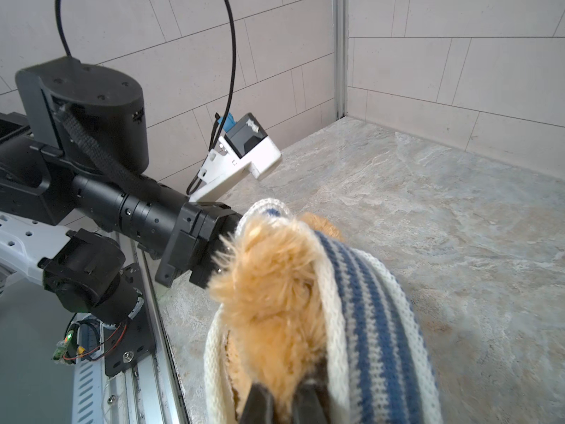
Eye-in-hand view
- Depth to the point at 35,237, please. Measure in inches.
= 10.9
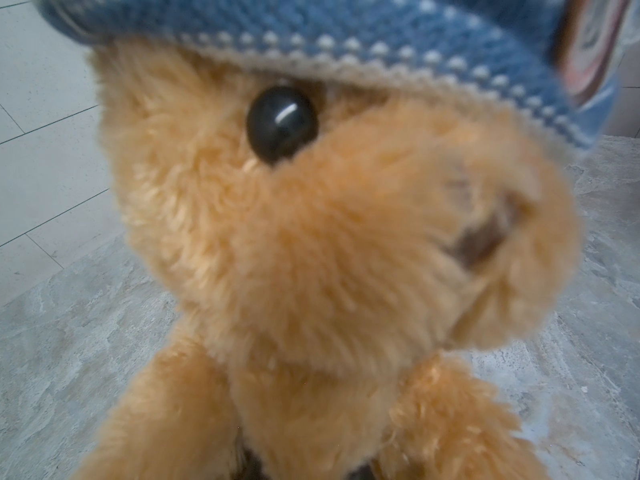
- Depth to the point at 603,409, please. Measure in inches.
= 8.2
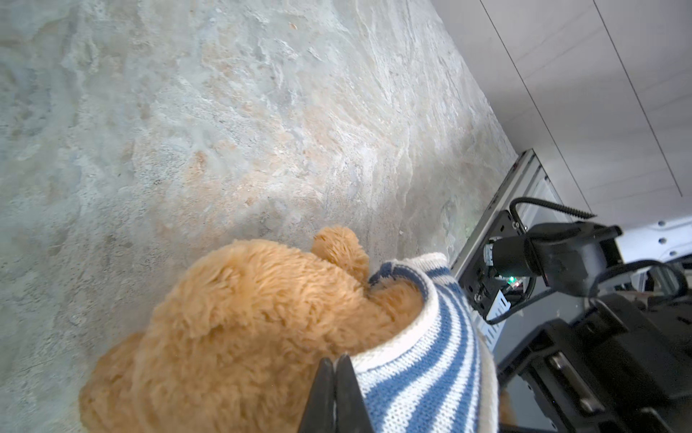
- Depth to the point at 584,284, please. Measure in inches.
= 11.3
